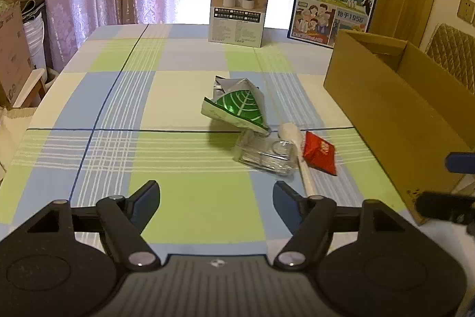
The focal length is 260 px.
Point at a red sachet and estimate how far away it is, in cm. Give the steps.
Pixel: (320, 154)
Endpoints: (315, 169), (326, 140)
Span in pixels = √((326 − 315)² + (169 − 140)²) = 31 px
Actual span ≈ 4.1 cm
Depth = focal length × actual span / span in pixels = 260 × 4.1 / 31 = 34.4 cm
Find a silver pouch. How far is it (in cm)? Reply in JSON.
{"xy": [236, 106], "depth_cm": 30.5}
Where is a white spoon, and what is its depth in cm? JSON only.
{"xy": [297, 152], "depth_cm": 31.7}
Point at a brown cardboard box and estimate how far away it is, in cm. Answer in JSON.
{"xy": [404, 97], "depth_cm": 27.5}
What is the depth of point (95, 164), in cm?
30.3
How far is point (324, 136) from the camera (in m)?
0.379
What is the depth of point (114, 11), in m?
1.335
